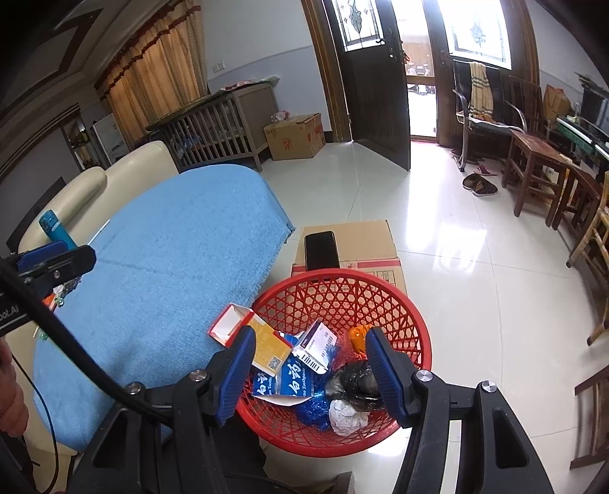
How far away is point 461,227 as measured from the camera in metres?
1.07

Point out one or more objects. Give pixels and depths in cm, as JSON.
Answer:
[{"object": "phone", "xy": [322, 251], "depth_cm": 52.5}, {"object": "red basket", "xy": [381, 293], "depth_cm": 29.8}, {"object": "cardboard box", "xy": [365, 243], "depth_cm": 52.6}, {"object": "dark bag", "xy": [354, 380], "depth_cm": 24.2}]

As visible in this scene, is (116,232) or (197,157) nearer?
(116,232)

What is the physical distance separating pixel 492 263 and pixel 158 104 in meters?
4.13

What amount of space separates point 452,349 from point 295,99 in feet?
8.28

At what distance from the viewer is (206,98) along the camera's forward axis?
155.1 centimetres

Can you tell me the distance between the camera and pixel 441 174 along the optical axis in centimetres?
146.8

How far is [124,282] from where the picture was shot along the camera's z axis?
13.49 inches

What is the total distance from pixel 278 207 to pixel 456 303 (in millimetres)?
798

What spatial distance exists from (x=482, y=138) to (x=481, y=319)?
189.8 cm

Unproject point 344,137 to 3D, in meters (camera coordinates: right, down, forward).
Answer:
(0.380, -1.377, 2.182)

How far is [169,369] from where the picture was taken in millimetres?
212

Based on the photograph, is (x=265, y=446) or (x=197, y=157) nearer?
(x=265, y=446)

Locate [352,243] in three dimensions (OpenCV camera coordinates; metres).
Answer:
(0.101, -0.056, 0.533)

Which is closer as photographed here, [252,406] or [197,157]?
[252,406]

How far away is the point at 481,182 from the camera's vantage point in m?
1.23

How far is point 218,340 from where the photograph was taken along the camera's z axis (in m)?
0.24

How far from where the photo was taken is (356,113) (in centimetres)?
189.6
